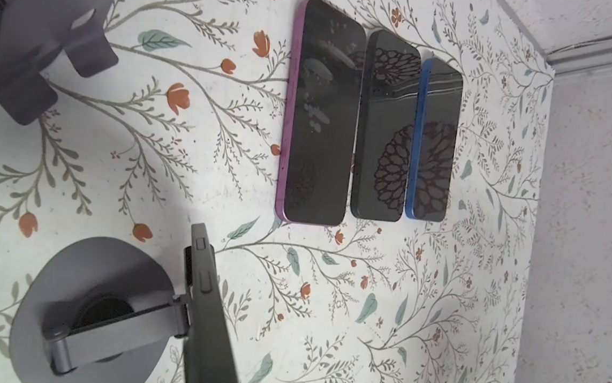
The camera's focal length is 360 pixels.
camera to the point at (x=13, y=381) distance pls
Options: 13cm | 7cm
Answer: 13cm
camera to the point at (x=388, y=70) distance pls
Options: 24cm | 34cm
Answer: 34cm
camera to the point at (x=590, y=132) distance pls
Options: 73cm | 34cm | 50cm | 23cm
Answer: 73cm
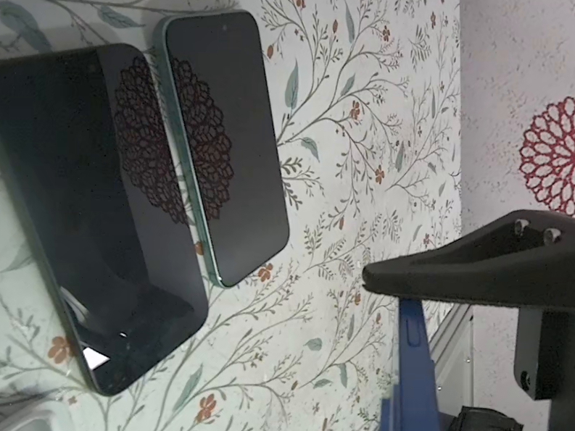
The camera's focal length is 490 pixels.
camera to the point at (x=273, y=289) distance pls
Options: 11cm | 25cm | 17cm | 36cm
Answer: 36cm
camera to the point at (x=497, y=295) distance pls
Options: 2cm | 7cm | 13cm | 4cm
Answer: 13cm
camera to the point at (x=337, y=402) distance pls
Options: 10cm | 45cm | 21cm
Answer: 45cm
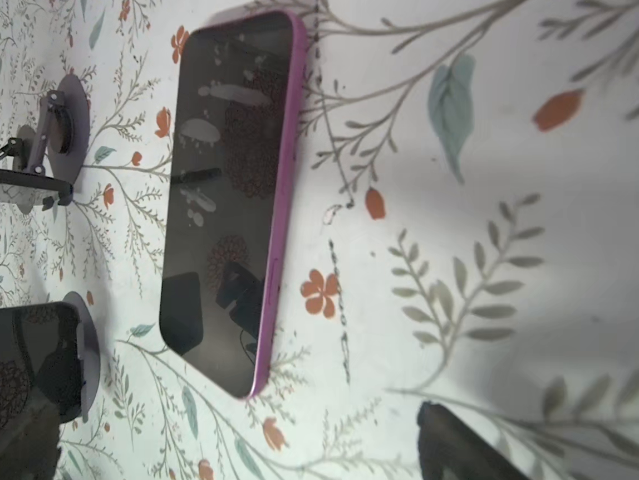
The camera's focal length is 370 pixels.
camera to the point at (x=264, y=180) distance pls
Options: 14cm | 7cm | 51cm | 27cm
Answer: 14cm
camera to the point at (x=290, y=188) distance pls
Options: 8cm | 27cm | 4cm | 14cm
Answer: 14cm
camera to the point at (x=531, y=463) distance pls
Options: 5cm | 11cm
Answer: 11cm
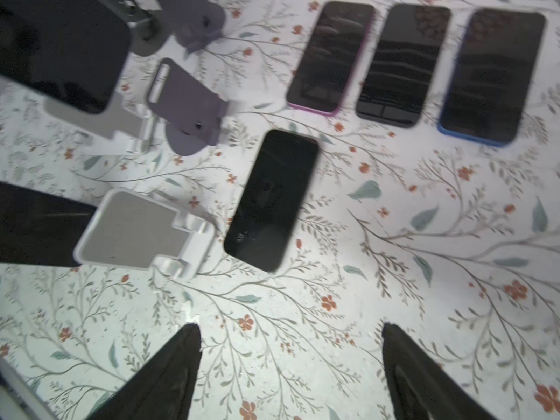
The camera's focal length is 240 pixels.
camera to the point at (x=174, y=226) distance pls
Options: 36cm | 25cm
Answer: 25cm
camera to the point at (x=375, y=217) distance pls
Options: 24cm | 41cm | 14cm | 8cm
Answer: 24cm
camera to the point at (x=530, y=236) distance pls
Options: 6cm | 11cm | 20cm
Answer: 20cm
